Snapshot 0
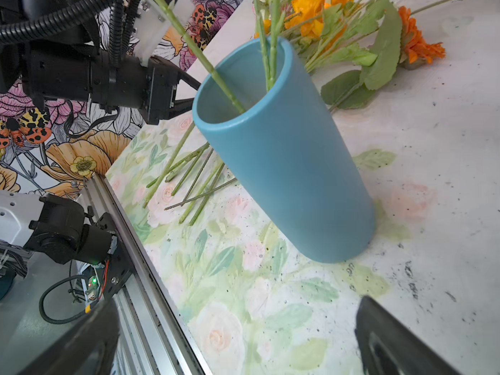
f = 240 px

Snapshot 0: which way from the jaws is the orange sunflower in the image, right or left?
right
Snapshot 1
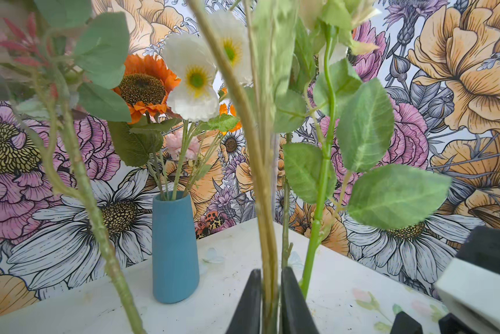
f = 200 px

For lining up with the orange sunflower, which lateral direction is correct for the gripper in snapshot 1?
left
